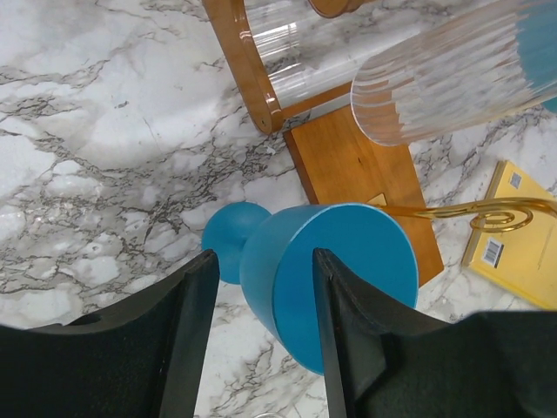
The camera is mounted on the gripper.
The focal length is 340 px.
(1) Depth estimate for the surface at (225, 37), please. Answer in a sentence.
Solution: I'd estimate 27.3 centimeters.
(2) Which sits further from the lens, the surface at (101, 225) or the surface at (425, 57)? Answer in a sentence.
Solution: The surface at (101, 225), it's more distant.
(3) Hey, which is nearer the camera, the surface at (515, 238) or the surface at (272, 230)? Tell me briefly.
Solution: The surface at (272, 230).
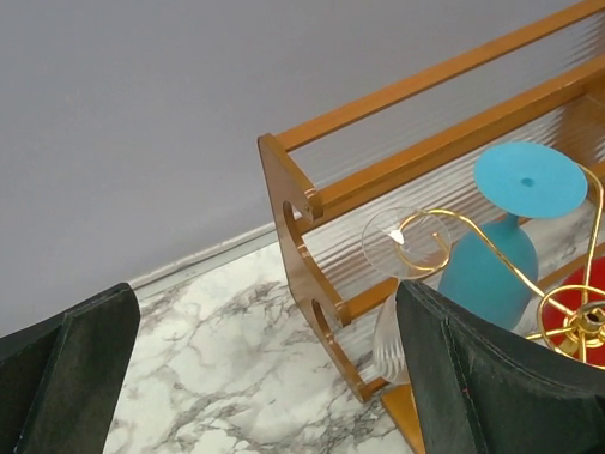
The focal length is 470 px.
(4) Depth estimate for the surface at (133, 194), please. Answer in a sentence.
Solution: I'd estimate 62.1 centimeters.
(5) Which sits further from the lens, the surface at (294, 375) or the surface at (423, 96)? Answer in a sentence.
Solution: The surface at (294, 375), it's more distant.
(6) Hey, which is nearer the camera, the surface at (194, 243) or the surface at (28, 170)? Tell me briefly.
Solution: The surface at (28, 170).
